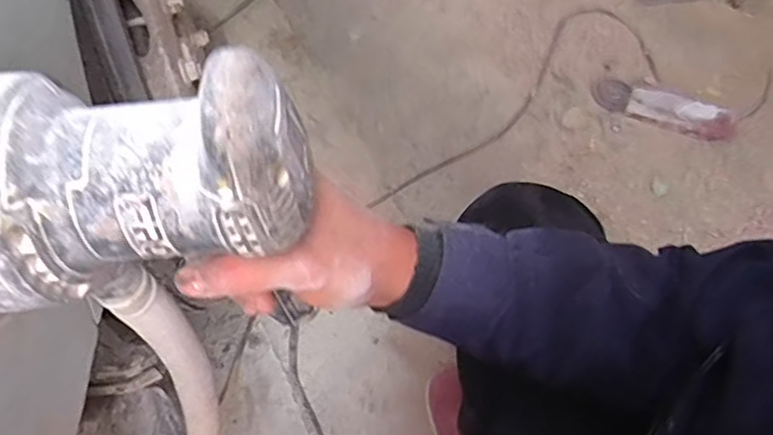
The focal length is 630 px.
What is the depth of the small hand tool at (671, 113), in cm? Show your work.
Opposite edges: (591, 85), (735, 130)
True size across the line of sight: about 32.3 cm
Size in pixels = sqrt((735 - 591)^2 + (130 - 85)^2) = 151 px
Depth = focal length * true size / size in pixels = 630 * 32.3 / 151 = 134.8 cm
